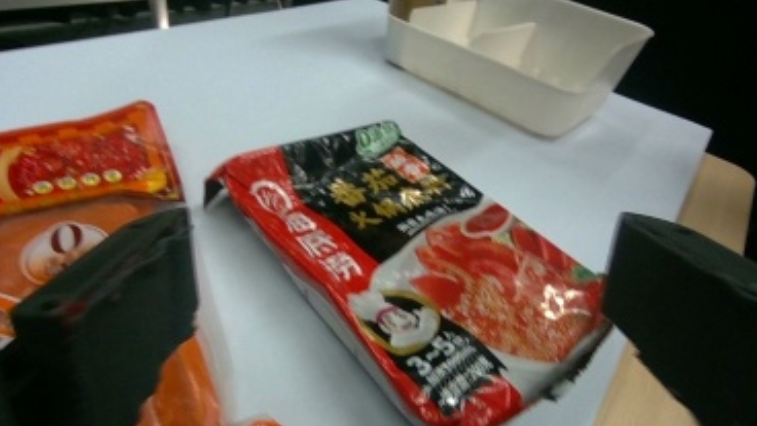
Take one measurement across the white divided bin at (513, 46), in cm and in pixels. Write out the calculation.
Actual size ~ 20.8 cm
Edge pixels: (410, 19), (613, 86)
Size in pixels = sqrt((613 - 410)**2 + (86 - 19)**2) = 214 px
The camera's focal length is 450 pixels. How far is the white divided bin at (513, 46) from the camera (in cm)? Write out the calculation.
Depth = focal length * actual size / size in pixels = 450 * 20.8 / 214 = 43.7 cm
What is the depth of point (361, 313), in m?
0.188
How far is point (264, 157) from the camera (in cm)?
26.4
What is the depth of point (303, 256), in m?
0.211
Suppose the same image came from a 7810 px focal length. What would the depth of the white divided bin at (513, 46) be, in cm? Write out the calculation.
Depth = focal length * actual size / size in pixels = 7810 * 20.8 / 214 = 759.1 cm
